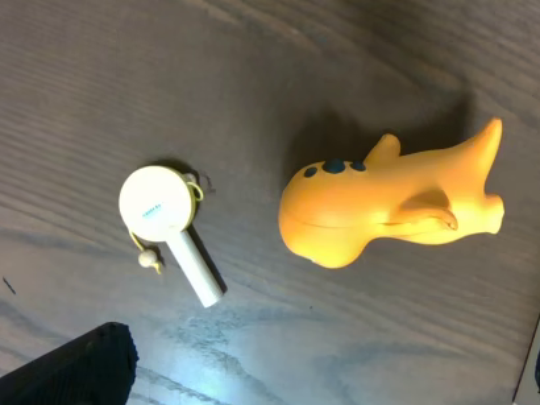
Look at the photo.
the short handle left-right relation to gripper: left
distance from fingertips to the yellow toy: 165 millimetres
forward gap from the gripper tips along the tool axis to the short handle: 167 millimetres
